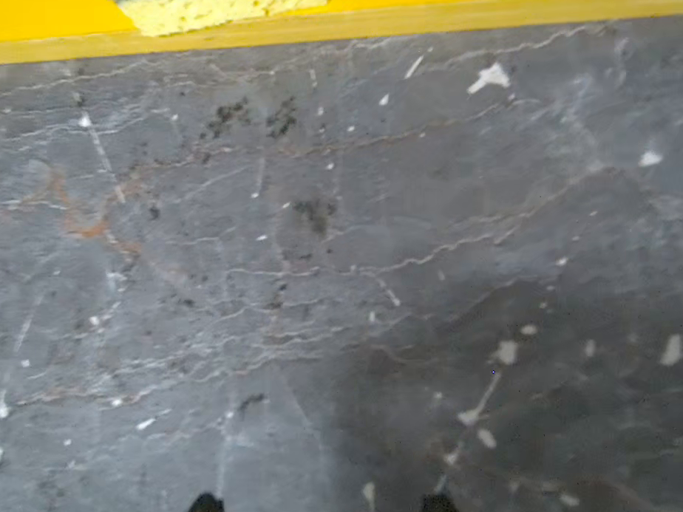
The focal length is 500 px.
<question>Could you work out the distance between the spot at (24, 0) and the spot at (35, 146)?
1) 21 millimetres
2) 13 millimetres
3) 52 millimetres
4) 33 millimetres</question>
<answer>3</answer>
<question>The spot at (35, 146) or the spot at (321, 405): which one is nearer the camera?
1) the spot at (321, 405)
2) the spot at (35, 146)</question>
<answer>1</answer>
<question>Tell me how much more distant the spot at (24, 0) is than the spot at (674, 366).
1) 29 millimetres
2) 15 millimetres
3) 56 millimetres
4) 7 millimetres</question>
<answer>3</answer>
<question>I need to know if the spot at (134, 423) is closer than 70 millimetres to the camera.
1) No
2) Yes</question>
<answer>1</answer>
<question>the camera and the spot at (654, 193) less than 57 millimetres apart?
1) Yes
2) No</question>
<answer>2</answer>
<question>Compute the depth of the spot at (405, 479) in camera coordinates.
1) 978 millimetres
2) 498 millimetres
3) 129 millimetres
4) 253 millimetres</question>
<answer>3</answer>
